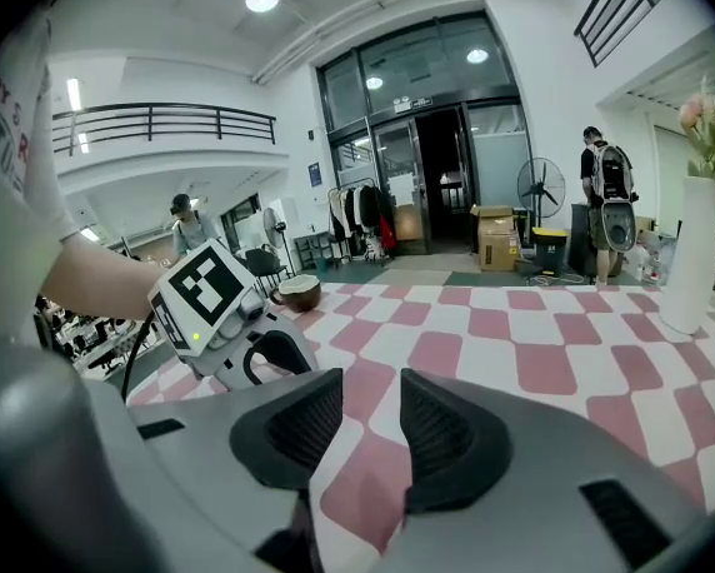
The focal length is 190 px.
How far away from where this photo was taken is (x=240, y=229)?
188.99 inches

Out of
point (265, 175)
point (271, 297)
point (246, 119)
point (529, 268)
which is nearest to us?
point (271, 297)

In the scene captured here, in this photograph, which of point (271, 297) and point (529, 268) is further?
point (529, 268)

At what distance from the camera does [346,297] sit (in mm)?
472

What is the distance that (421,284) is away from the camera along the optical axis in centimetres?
224.6

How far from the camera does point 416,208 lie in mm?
3075

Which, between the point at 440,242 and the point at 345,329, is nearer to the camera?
the point at 345,329

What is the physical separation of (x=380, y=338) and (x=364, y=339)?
0.027 metres

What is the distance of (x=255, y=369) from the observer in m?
0.280

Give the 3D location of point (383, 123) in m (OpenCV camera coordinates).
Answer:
(0.405, -2.891, 2.679)

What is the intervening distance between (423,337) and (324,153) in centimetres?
406.9

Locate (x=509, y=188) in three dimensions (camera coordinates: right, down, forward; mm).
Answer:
(2351, -1530, 2202)

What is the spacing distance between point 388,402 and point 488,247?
2.532m

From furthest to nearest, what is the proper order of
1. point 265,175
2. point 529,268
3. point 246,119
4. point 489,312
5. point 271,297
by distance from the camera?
point 265,175, point 246,119, point 529,268, point 271,297, point 489,312

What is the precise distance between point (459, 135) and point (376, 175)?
1.587 meters

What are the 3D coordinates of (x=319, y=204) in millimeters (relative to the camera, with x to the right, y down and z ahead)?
(-808, -1690, 3709)

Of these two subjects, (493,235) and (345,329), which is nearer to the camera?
(345,329)

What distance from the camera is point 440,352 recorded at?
0.778 feet

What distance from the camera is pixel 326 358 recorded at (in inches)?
10.93

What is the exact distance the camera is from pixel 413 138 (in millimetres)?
2576

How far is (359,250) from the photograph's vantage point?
4.237 meters

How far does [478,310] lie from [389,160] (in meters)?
3.525

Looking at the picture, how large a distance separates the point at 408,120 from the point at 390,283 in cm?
278.2
